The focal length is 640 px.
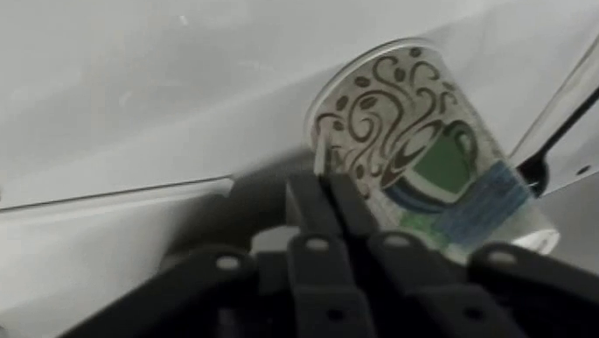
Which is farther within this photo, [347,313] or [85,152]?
[85,152]

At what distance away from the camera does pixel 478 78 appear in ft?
1.335

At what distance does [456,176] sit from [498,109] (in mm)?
166

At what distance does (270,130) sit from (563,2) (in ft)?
0.597

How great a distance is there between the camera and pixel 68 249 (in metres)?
0.344

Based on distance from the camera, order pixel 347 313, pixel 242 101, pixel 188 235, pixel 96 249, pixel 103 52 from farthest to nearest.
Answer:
pixel 188 235
pixel 96 249
pixel 242 101
pixel 103 52
pixel 347 313

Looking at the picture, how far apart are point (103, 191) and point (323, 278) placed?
229 mm

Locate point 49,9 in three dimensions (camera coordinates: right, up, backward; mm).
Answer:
(-91, 58, -221)

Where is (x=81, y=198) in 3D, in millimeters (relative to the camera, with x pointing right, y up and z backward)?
(-111, -15, -316)

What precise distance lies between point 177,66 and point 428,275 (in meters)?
0.184

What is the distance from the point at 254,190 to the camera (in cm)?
39.0

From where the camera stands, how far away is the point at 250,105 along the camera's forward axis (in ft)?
1.059

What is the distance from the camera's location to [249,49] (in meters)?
0.289

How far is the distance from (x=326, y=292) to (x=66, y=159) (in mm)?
216

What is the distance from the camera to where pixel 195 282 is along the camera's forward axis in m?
0.112

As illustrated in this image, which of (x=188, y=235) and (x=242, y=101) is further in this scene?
(x=188, y=235)

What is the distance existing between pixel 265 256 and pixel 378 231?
24 mm

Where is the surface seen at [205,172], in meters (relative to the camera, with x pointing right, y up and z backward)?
(-0.052, -0.002, -0.350)

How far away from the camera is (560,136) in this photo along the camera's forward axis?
52.5 cm

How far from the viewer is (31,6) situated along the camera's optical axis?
0.216 m

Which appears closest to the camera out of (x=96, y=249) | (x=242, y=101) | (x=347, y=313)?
(x=347, y=313)

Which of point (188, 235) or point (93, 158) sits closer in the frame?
point (93, 158)

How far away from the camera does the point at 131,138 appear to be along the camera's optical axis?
29.8cm
